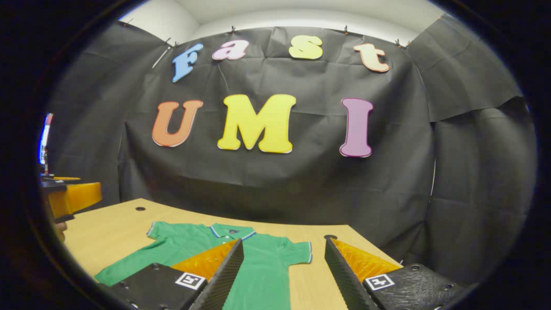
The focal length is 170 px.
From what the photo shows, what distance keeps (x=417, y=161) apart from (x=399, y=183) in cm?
16.9

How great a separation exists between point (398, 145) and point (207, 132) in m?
0.939

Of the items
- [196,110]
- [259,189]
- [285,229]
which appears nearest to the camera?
[285,229]

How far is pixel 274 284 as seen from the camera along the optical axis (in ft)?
0.915

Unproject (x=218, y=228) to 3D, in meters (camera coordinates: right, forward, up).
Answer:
(-0.222, 0.549, -0.312)

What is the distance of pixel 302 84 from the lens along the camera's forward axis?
773 millimetres

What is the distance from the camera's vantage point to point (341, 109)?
2.333ft

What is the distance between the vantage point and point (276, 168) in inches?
28.63

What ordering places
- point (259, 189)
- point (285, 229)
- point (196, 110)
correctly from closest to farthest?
1. point (285, 229)
2. point (259, 189)
3. point (196, 110)

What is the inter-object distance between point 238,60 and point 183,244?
105.3cm

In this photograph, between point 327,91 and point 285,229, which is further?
point 327,91

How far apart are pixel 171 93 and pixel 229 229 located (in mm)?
944

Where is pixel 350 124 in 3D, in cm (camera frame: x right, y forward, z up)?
(33.5, 68.6, 16.0)

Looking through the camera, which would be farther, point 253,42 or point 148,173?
point 253,42

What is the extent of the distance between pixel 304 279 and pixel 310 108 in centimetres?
75.2

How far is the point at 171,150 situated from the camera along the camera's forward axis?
2.502 ft

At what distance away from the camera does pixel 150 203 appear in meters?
0.694

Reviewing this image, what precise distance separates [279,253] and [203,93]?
0.931 metres

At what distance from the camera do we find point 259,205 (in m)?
0.730

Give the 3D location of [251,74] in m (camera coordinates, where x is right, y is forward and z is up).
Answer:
(-0.139, 0.814, 0.505)

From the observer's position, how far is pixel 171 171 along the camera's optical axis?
2.448ft

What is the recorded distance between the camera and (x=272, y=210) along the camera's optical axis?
727 millimetres

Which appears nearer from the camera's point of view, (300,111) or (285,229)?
(285,229)
